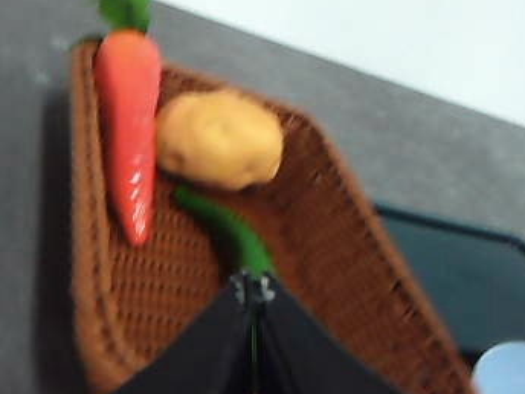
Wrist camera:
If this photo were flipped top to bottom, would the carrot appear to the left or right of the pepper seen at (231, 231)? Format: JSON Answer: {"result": "left"}
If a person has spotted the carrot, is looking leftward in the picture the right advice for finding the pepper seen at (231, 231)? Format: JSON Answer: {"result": "no"}
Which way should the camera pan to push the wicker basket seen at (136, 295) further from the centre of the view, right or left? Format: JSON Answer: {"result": "right"}
